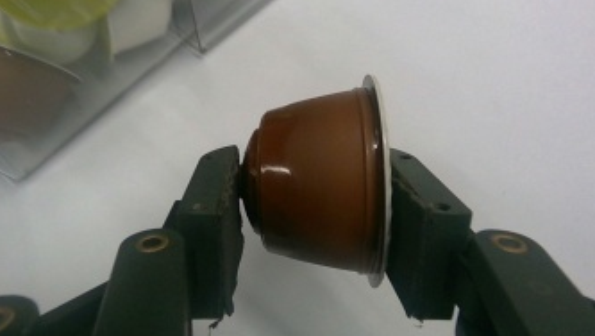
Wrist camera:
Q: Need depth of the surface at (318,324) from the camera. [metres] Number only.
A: 0.146
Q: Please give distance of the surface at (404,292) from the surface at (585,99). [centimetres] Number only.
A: 18.1
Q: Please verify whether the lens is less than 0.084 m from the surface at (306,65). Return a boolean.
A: False
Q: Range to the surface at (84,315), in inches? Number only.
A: 2.4
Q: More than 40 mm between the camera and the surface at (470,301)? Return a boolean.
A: True
